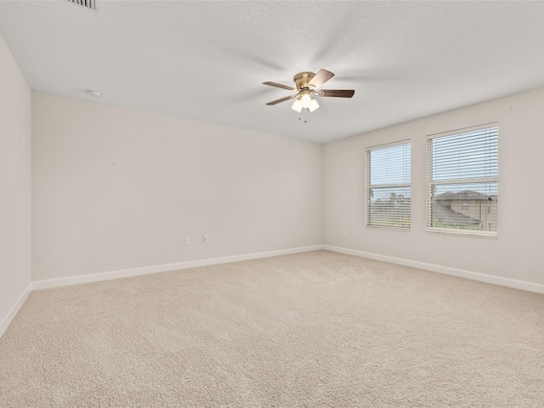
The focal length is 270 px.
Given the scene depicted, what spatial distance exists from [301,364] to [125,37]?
2.86m

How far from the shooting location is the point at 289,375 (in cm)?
168

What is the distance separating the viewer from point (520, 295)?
10.1 feet

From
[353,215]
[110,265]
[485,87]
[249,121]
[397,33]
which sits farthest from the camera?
[353,215]

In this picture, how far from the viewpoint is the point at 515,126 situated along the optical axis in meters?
3.34

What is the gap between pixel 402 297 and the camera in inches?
120

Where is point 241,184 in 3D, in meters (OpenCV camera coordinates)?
(-0.56, -0.37, 5.07)

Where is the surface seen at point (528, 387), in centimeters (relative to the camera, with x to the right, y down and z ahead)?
(150, 107, 156)

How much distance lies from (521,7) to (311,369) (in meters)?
2.85

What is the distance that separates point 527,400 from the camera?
1.45 meters

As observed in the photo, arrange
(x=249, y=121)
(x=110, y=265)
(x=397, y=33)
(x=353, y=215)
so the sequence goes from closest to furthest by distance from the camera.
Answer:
(x=397, y=33), (x=110, y=265), (x=249, y=121), (x=353, y=215)

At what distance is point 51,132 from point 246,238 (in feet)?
10.6

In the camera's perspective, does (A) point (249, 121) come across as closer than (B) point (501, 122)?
No

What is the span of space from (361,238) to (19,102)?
210 inches

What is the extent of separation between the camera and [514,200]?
11.0ft

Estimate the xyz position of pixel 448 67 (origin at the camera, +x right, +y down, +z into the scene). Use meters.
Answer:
(1.77, -1.37, 2.69)

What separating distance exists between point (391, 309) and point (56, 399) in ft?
8.72

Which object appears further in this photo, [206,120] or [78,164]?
[206,120]

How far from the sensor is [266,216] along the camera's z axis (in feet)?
17.7

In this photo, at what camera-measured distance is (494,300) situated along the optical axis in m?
2.94

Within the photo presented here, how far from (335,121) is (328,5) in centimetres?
271

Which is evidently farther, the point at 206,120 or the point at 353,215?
the point at 353,215

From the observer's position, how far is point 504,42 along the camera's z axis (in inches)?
88.5
